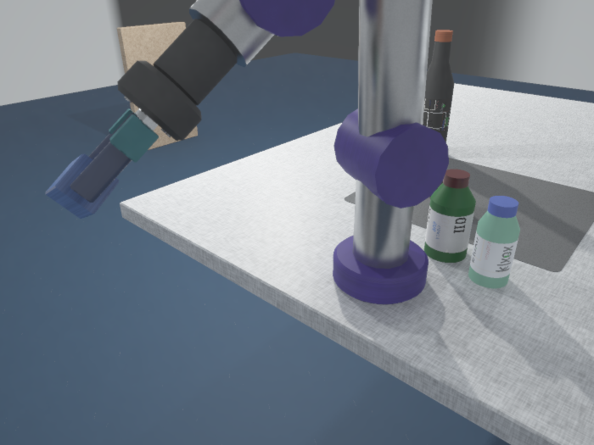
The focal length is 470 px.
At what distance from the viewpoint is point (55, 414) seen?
1.25 m

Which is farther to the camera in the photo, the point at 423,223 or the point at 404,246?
the point at 423,223

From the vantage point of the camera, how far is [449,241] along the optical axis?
0.58 meters

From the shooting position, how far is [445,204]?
56.3cm

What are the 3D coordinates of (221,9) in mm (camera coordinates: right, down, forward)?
(-59, -168, 369)

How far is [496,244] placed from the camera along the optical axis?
1.703 feet

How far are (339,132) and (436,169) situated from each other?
0.11m

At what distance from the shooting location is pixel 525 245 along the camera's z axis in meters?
0.63

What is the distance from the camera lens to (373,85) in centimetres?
43.5

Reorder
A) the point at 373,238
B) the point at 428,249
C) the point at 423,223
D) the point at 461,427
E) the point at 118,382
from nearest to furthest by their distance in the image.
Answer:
the point at 373,238 → the point at 428,249 → the point at 423,223 → the point at 461,427 → the point at 118,382

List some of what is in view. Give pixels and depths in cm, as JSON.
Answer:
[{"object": "bottle", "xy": [439, 86], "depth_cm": 85.7}]

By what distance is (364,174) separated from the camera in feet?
1.53

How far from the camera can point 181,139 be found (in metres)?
0.40

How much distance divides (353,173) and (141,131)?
22.4 cm

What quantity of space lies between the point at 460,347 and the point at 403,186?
16.7 centimetres

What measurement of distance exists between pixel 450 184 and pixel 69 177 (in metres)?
0.41

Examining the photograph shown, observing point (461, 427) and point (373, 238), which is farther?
point (461, 427)

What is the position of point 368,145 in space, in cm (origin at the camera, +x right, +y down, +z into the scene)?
(7.0, -7.5, 45.5)
